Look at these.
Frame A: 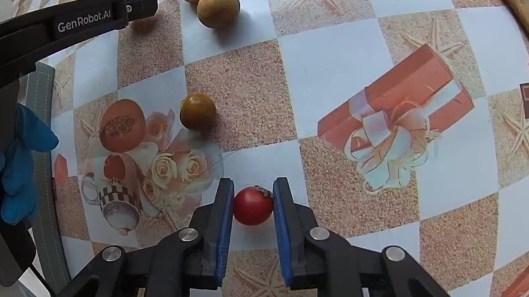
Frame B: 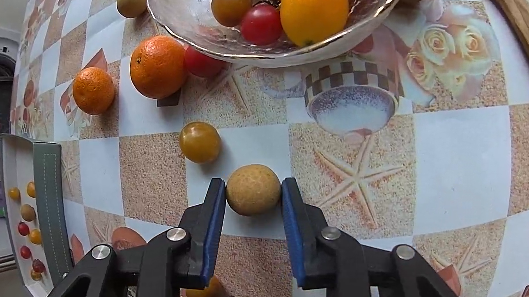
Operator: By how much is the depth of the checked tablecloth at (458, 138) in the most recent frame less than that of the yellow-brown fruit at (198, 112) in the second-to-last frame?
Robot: 1.8 inches
